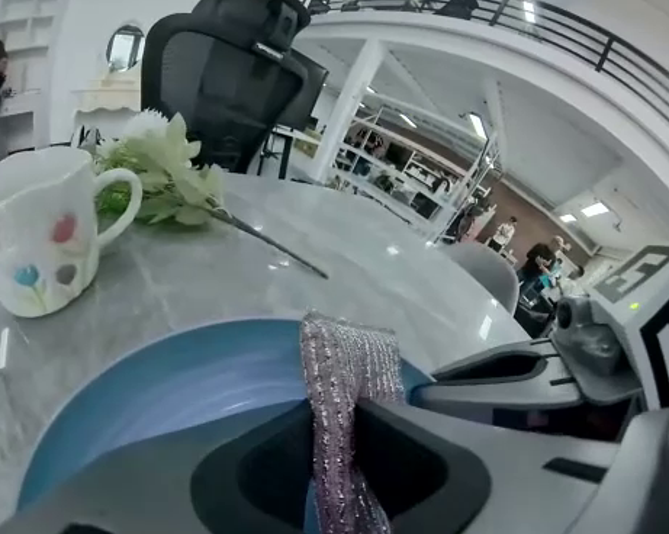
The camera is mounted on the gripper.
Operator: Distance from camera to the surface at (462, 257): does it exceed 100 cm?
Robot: no
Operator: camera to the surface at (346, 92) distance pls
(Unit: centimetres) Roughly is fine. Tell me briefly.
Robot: The surface at (346, 92) appears at a camera distance of 273 cm.
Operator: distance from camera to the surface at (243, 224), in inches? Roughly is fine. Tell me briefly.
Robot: From the viewpoint of this photo, the surface at (243, 224) is 9 in away.
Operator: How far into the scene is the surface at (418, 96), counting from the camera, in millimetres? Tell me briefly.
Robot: The distance from the camera to the surface at (418, 96) is 3517 mm.
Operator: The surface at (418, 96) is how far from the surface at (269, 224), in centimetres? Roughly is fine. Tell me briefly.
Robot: Measured in 3D, the distance from the surface at (269, 224) to the surface at (418, 96) is 485 cm.
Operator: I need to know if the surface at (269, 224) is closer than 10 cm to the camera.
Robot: no
